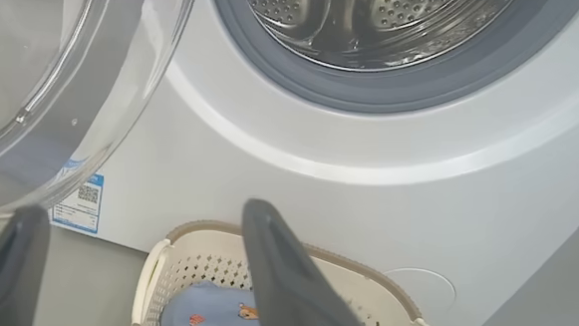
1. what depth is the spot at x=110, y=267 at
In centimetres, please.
~61.8 centimetres
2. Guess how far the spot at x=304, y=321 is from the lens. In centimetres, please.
~8.1 centimetres
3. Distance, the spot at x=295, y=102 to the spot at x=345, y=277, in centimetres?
~20.8 centimetres
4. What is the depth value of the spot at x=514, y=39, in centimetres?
~48.9 centimetres
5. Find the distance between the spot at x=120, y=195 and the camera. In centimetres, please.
~57.2 centimetres
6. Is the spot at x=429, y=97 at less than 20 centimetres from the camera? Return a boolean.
False
